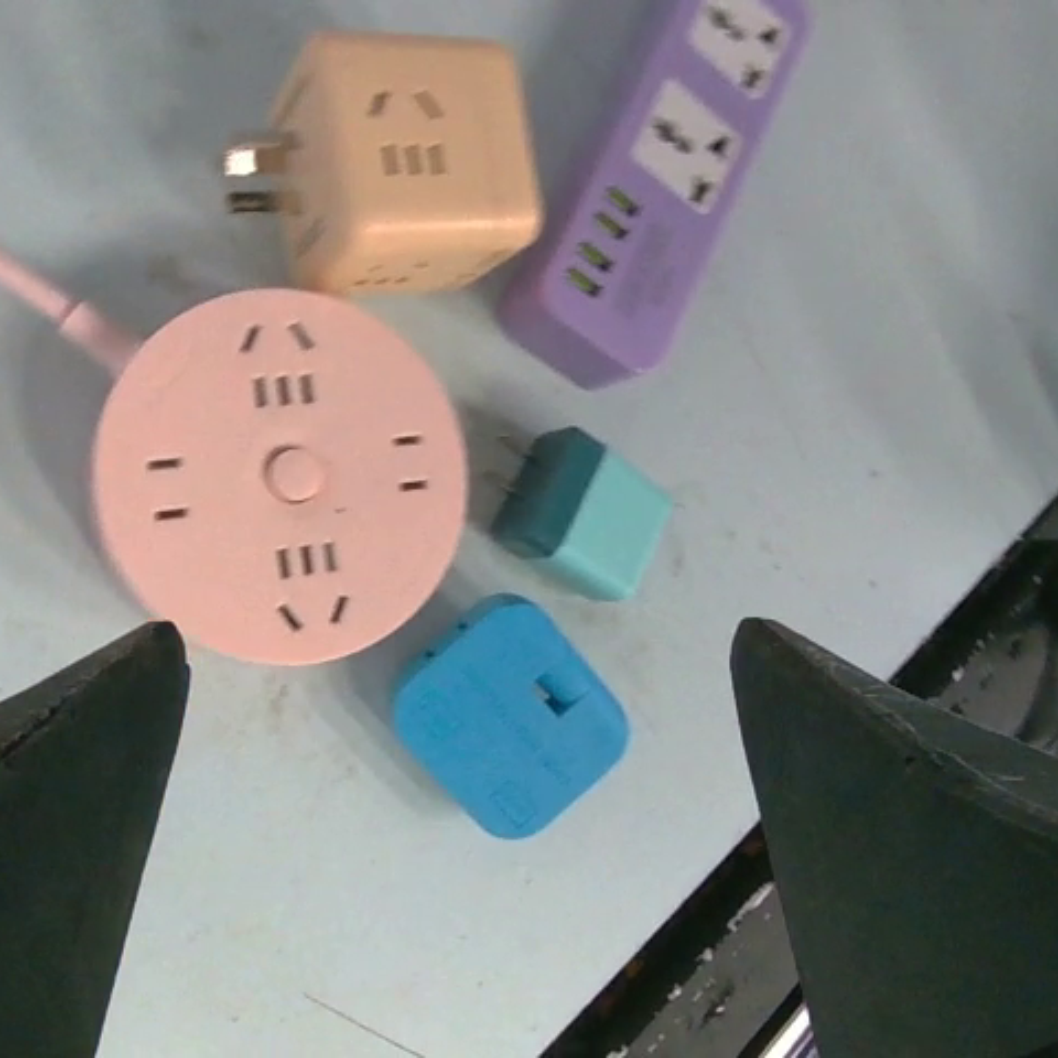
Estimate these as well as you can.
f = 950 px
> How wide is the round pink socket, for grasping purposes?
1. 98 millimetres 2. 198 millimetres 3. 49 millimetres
1
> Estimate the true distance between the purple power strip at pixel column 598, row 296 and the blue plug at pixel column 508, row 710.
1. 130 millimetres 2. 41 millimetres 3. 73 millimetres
1
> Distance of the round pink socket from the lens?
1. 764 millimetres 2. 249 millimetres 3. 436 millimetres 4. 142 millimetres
2
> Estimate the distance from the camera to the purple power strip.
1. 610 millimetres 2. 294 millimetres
2
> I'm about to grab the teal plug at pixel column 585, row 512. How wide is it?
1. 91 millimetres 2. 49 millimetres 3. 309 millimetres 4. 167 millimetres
2
